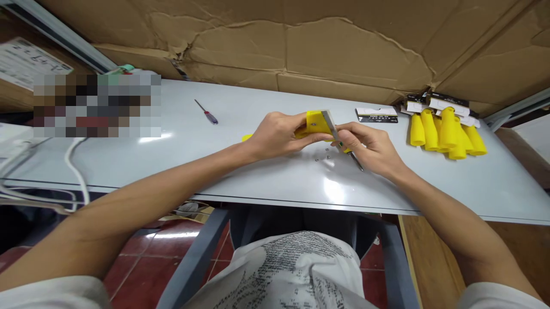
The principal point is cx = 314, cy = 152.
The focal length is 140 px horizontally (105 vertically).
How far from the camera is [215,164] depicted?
19.0cm

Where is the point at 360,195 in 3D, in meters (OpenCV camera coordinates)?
(0.085, 0.105, 0.256)

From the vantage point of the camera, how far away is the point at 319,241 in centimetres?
38.3

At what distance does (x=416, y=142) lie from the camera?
323 mm

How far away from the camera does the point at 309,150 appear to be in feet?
0.97

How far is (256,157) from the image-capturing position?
19.8 cm

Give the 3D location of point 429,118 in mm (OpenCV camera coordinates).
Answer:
(296, -121, 358)

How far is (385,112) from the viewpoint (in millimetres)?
379

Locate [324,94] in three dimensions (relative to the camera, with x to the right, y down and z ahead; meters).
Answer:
(0.029, -0.236, 0.418)

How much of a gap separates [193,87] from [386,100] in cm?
55.3

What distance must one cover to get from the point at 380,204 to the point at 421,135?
0.24 meters

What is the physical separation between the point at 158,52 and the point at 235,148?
43.1cm

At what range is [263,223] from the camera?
532 mm

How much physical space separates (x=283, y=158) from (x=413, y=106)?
38.3 centimetres

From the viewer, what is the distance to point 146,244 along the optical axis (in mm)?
787

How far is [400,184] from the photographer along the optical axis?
0.674ft

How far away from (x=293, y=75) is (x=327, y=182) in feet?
1.23
